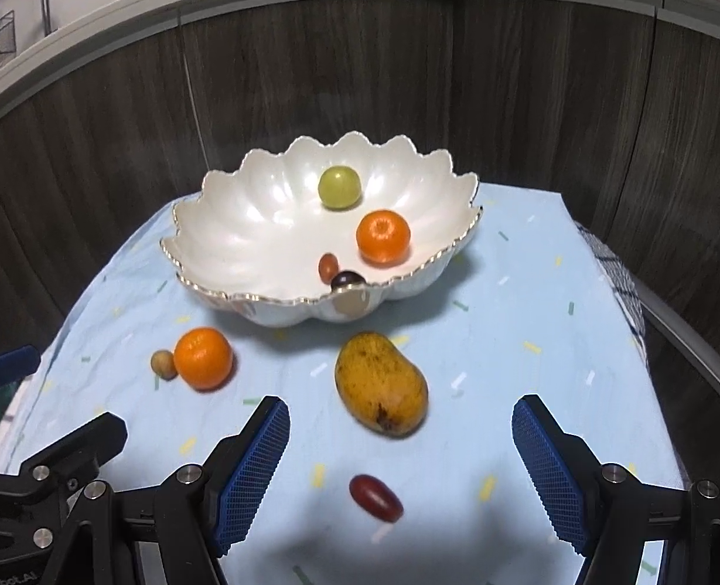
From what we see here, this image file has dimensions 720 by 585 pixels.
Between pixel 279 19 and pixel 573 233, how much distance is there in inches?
19.26

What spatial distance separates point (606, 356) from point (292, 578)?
252 mm

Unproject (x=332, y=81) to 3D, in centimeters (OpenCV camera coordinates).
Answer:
(-5.2, -33.4, 50.3)

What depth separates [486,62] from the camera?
456mm

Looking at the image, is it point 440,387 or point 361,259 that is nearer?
point 440,387

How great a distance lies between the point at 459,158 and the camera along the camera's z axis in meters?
0.631

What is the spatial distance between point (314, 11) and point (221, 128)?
0.228 metres

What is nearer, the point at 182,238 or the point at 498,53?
the point at 182,238

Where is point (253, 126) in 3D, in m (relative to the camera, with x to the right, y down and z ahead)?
(-0.170, -0.256, 0.505)

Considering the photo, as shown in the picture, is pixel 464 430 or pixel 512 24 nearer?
pixel 464 430

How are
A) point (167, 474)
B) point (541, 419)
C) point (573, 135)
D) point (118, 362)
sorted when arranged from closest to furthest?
1. point (541, 419)
2. point (167, 474)
3. point (118, 362)
4. point (573, 135)

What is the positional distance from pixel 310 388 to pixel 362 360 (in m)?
0.048

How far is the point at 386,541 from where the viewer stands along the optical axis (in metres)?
0.156

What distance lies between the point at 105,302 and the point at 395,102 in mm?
530

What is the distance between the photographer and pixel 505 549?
141 mm

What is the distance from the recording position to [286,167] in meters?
0.401

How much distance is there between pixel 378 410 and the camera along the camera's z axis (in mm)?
187

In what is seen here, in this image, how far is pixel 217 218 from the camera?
0.351 meters

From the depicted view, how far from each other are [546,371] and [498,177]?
416mm

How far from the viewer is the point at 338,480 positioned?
186 millimetres

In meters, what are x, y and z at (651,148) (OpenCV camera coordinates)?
(0.299, -0.157, 0.264)

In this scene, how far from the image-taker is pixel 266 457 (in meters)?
0.096

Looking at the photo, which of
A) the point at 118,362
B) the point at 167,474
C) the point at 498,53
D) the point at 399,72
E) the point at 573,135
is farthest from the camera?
the point at 399,72
